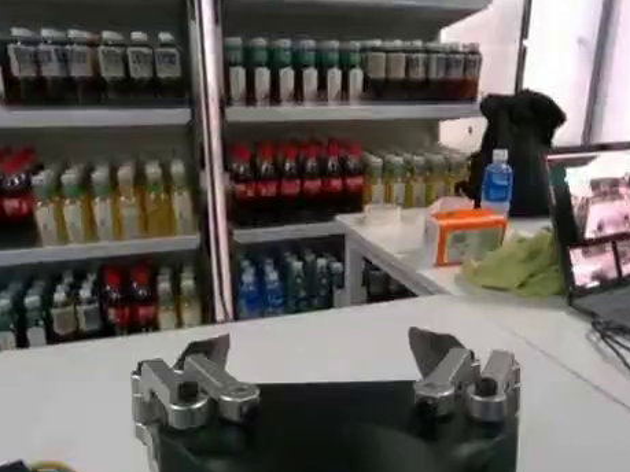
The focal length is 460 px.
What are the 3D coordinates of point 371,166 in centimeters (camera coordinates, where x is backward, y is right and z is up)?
(-147.2, 18.1, 22.2)

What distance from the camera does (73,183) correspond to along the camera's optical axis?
1.233 m

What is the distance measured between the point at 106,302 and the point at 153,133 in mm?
605

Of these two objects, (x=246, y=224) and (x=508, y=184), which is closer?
(x=508, y=184)

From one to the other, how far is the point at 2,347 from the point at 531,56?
2.551 metres

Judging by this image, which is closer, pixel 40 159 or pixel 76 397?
pixel 76 397

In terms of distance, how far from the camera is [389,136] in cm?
181.3

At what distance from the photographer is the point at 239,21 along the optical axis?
1.497 m

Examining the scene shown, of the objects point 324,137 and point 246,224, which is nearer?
point 246,224

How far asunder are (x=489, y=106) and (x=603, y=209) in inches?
25.58

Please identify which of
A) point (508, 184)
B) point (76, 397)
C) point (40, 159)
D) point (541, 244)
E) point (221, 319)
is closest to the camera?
point (76, 397)

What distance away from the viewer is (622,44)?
2445mm

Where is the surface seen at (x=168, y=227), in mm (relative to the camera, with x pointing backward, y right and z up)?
(-1329, -431, 26)

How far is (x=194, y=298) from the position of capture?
54.65 inches

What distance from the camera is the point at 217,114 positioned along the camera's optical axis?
1.159 metres

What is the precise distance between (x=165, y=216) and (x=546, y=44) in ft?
6.934

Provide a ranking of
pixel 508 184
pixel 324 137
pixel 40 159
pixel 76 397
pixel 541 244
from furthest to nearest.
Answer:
pixel 324 137 > pixel 40 159 > pixel 508 184 > pixel 541 244 > pixel 76 397

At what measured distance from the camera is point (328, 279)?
4.934 ft

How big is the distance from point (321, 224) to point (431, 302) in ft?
2.381

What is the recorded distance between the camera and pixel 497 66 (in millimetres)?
2138

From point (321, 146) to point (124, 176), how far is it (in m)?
0.605

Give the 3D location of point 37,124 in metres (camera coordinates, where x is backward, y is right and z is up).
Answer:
(-1.165, -0.716, 0.288)

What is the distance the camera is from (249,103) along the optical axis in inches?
53.47
